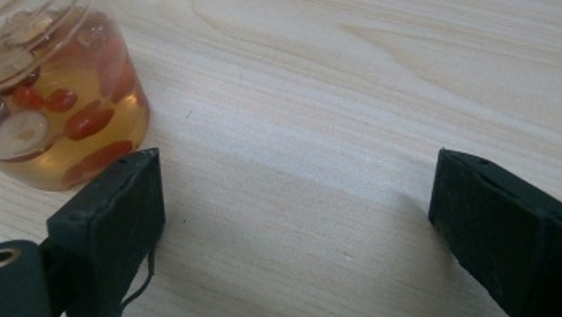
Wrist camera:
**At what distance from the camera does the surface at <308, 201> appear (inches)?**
about 4.2 inches

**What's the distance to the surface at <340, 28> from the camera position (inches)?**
about 5.6 inches

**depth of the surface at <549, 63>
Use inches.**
about 5.3 inches

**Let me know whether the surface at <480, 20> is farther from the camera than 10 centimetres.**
yes

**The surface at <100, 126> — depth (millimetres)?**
about 93 millimetres

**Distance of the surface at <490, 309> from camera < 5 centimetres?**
no

